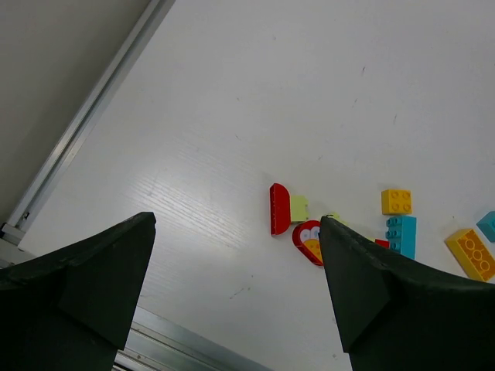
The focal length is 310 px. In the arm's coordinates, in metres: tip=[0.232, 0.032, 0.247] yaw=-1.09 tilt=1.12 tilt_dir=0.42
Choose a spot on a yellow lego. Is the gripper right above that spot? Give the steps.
Yellow lego: pixel (465, 243)
Spot straight below the gripper: (219, 245)
Offset right in the image ≈ 0.318 m
Offset up in the image ≈ 0.003 m
Image right, in the arm's axes = (cos(yaw), sin(yaw)) = (cos(-1.09), sin(-1.09)) = (0.462, -0.887)
Image up, in the arm's axes = (-sin(yaw), cos(yaw)) = (0.887, 0.462)
Move = offset right × image right + offset up × image up = 0.318 × (0.462, -0.887) + 0.003 × (0.887, 0.462) = (0.150, -0.281) m
New position = tip + move = (0.232, 0.032) + (0.150, -0.281) = (0.382, -0.249) m
Length of the move = √(0.150² + (-0.281)²) = 0.319 m
Lined up (within 0.02 m)? 0.319 ≥ 0.02, so no
